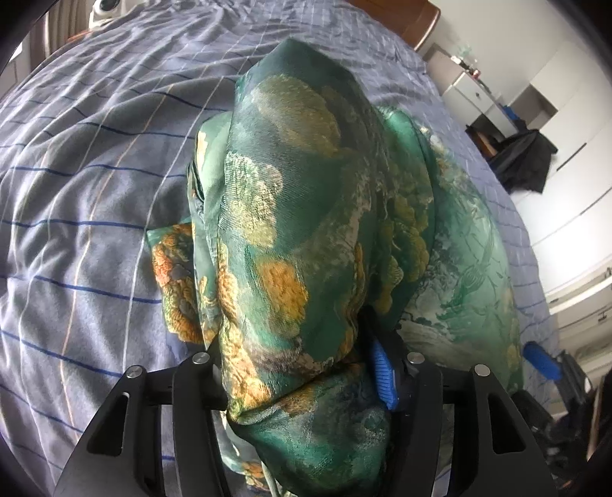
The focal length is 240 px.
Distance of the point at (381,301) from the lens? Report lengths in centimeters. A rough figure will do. 11 centimeters
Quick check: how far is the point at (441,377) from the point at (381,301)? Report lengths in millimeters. 55 millimeters
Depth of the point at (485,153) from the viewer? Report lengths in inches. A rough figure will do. 54 inches
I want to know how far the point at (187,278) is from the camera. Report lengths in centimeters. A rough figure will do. 12 centimeters
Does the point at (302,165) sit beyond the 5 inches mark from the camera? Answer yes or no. no
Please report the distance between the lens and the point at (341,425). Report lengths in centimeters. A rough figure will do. 6 centimeters
